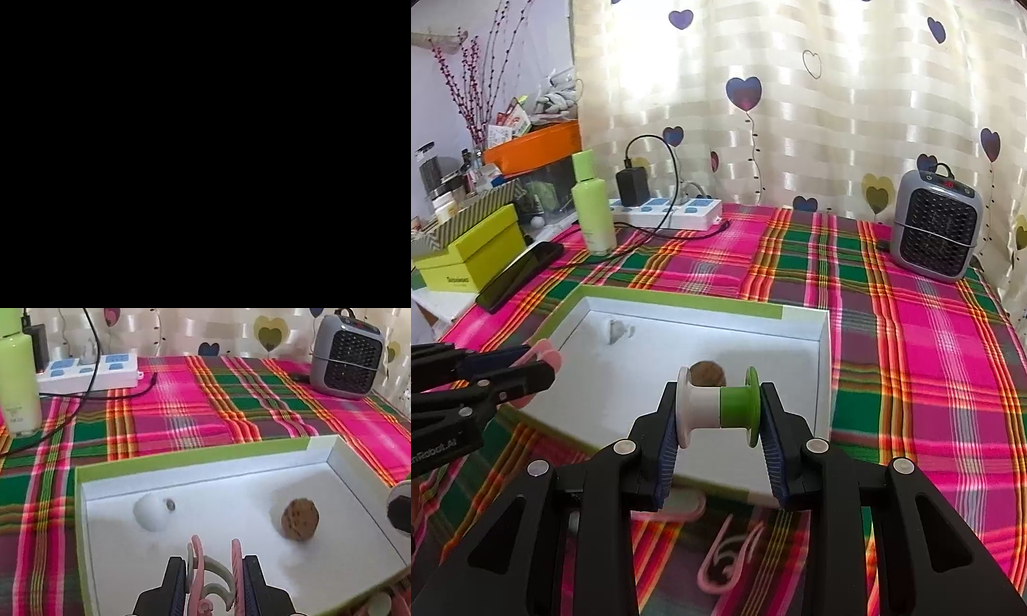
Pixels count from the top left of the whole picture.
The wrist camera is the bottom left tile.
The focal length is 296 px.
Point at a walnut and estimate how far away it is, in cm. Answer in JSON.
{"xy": [300, 520], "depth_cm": 20.4}
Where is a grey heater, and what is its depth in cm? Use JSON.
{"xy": [347, 359], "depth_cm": 38.4}
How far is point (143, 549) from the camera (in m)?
0.198
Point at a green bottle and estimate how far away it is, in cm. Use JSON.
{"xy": [14, 370], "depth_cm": 22.3}
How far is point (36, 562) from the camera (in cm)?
17.8
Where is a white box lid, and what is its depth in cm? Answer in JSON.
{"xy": [213, 471], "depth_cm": 24.6}
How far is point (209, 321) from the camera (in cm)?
46.8
